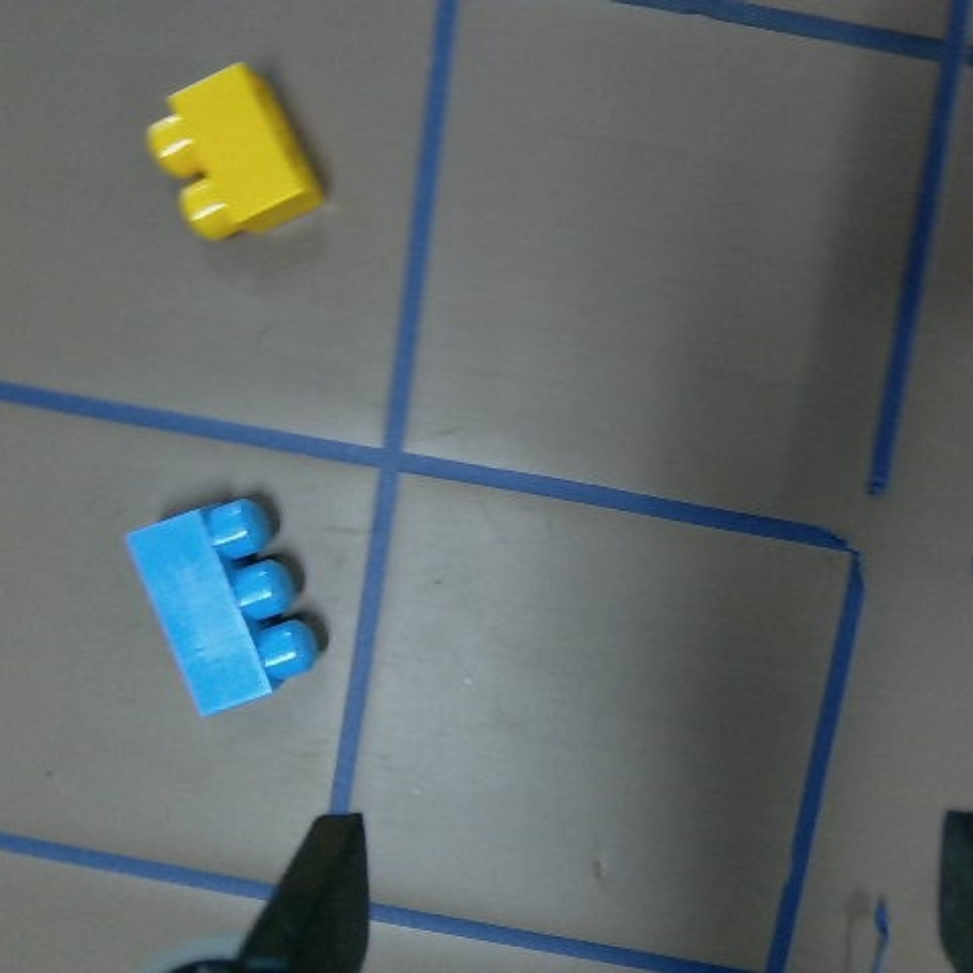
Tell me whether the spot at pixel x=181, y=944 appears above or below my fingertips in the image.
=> Below
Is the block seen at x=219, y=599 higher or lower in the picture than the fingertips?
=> Higher
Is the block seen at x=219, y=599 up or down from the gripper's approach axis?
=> Down
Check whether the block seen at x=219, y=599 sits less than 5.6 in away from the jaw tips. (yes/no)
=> No
